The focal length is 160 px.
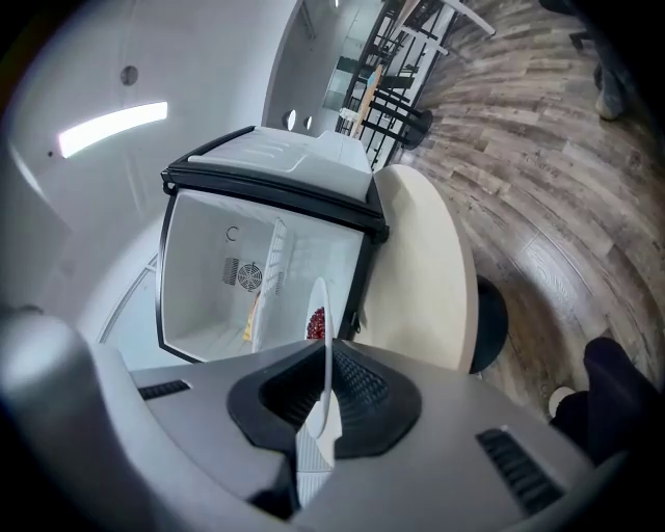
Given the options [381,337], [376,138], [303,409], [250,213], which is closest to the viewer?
[303,409]

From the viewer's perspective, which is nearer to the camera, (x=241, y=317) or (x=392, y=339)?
(x=392, y=339)

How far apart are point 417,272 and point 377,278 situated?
113mm

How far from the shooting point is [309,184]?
0.824ft

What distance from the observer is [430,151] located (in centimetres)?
118.2

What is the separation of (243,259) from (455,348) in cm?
54.0

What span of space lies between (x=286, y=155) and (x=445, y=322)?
45.6 cm

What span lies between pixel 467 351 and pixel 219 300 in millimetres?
619

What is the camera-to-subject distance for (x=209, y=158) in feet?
0.718

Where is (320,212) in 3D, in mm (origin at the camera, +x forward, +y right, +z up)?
(268, -22, 93)

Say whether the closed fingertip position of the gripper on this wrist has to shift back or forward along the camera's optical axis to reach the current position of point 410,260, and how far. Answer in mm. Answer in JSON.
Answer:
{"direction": "forward", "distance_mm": 113}

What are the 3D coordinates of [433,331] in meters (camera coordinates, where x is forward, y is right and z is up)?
(0.145, 0.109, -0.073)

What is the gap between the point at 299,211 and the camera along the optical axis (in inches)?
11.18

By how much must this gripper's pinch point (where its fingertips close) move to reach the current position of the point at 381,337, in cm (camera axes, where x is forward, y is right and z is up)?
(13.4, 8.8, -6.7)

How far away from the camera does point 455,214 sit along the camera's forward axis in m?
0.161

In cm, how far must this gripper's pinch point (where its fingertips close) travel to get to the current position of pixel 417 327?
13.2

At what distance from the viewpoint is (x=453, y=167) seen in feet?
2.981

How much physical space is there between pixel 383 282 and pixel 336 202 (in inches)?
6.57

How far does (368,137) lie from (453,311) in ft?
9.326

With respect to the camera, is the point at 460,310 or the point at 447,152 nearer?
the point at 460,310

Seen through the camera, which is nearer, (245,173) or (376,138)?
(245,173)

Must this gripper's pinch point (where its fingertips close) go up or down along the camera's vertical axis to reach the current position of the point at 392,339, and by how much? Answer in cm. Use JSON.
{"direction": "down", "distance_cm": 5.8}

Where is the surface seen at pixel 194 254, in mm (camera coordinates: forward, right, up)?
(338, -368, 29)

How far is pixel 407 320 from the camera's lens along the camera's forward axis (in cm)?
19.4

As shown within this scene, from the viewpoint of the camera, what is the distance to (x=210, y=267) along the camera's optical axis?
428 mm

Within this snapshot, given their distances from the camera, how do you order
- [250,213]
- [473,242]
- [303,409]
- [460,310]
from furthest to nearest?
[473,242] → [250,213] → [460,310] → [303,409]

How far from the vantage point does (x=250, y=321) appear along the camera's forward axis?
0.359 meters
